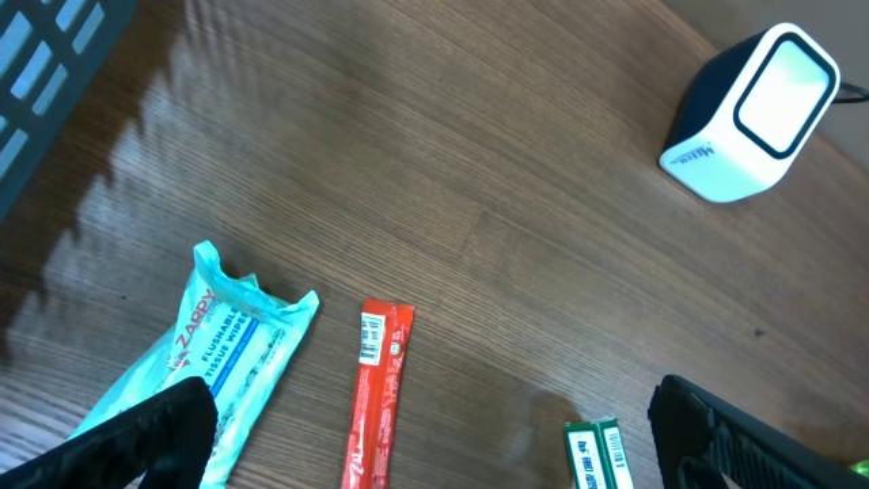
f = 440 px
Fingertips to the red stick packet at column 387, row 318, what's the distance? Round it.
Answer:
Approx. 20 centimeters
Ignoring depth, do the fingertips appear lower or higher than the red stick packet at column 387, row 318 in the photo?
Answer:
Lower
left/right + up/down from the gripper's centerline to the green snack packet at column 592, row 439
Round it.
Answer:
Right 11 centimeters, down 19 centimeters
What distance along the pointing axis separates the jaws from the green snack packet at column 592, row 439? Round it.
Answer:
Approx. 15 centimeters
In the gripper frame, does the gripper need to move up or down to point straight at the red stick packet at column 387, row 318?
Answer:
Down
